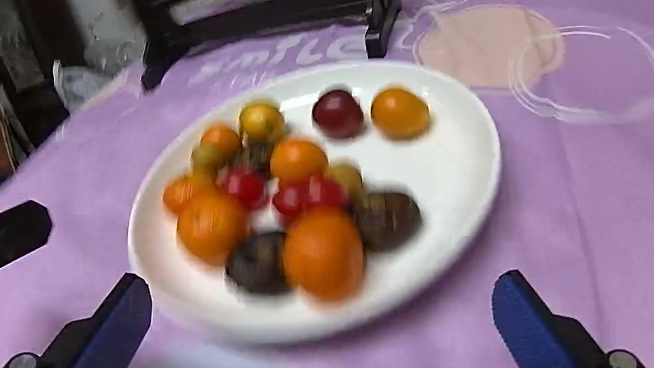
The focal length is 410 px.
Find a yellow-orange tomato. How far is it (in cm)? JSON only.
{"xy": [399, 112], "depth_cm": 28.0}
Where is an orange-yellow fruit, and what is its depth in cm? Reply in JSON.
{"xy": [321, 252], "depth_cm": 18.7}
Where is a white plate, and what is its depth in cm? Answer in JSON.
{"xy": [451, 170], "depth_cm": 25.6}
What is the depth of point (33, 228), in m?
0.125
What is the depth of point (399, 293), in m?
0.169
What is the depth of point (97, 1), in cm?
133.2
